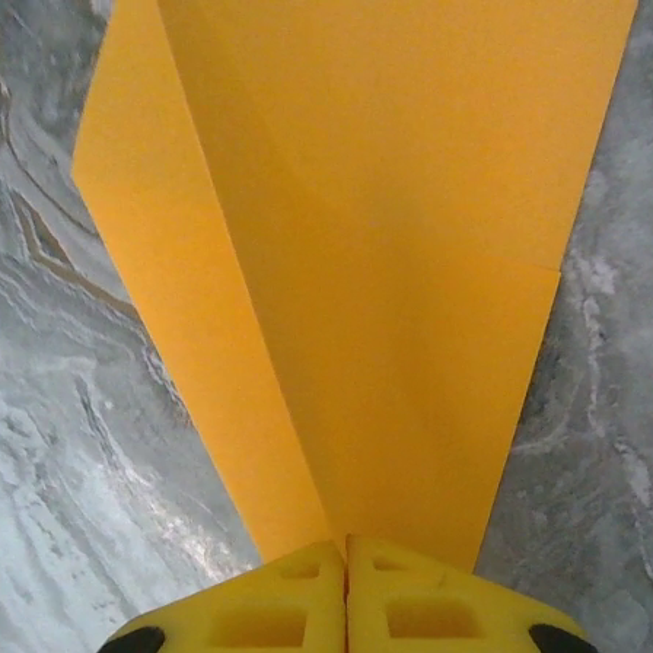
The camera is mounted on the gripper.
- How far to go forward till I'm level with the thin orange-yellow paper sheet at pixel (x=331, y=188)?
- 1.5 in
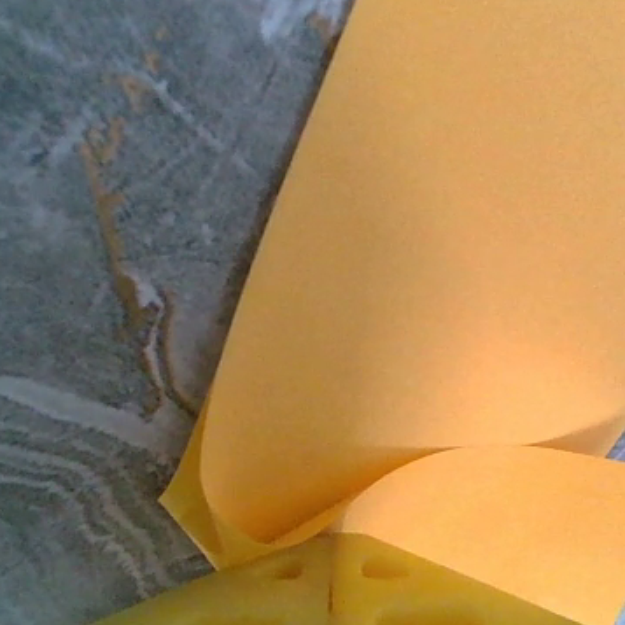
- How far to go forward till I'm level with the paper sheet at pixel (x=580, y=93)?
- 0.3 in
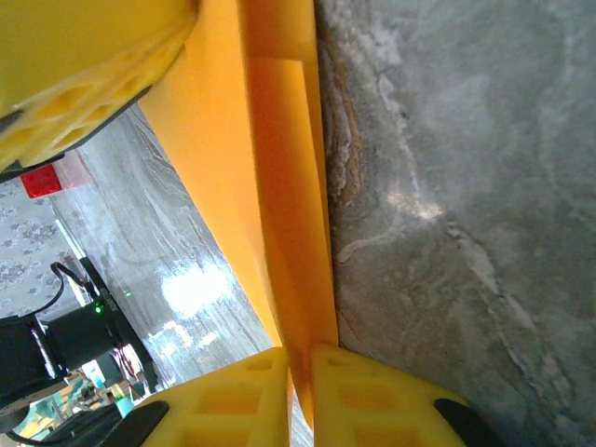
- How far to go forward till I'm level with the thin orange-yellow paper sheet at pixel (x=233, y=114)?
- 0.3 in
